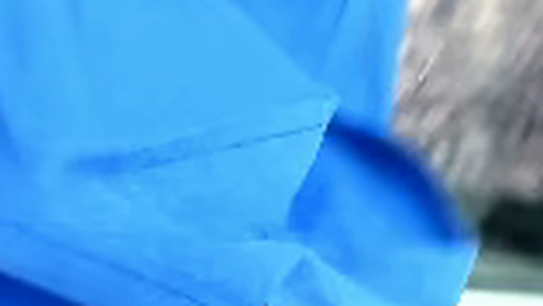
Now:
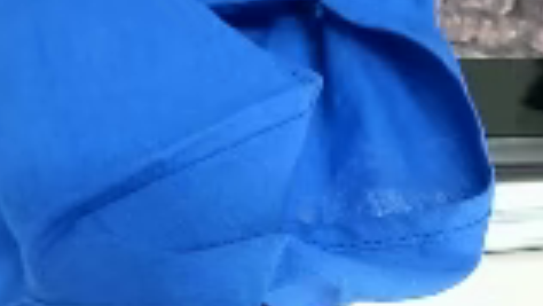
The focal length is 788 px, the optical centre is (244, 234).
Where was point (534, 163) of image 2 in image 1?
[476, 279]
